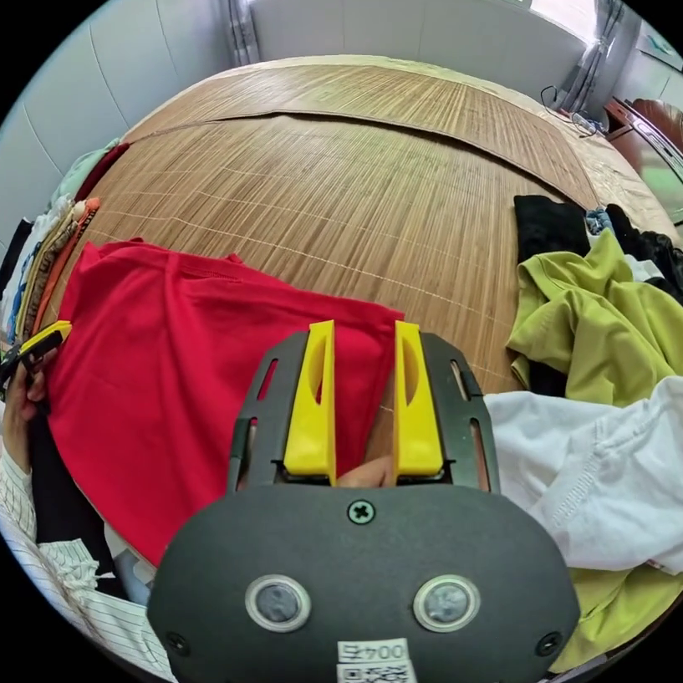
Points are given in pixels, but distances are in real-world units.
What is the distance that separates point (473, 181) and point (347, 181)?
0.616 feet

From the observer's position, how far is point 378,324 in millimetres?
202

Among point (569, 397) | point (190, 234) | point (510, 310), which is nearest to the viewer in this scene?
point (569, 397)

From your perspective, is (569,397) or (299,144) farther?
(299,144)

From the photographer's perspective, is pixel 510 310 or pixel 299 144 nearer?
pixel 510 310

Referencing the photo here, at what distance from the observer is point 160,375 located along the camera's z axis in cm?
21.1

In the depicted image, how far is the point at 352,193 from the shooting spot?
0.258m

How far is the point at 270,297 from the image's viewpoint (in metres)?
0.218

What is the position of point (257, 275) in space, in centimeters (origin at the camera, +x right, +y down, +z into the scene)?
(-8.9, -6.8, 23.0)

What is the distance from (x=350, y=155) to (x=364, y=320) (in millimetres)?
269

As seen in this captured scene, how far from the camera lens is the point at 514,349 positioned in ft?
0.612

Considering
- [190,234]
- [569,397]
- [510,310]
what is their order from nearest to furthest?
1. [569,397]
2. [510,310]
3. [190,234]

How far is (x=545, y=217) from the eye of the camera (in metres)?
0.205

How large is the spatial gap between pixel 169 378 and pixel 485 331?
327 mm

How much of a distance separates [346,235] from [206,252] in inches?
6.75

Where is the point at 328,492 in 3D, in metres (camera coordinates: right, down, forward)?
(-0.004, 0.036, 0.050)

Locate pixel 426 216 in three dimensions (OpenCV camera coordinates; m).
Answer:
(0.099, -0.149, 0.242)

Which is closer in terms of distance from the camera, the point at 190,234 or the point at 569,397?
the point at 569,397

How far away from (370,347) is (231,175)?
342 millimetres

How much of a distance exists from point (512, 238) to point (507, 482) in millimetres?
277

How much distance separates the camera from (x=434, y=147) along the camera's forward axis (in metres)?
0.283

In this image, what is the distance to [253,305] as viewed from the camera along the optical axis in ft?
0.719

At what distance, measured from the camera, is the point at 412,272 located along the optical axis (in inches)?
8.81
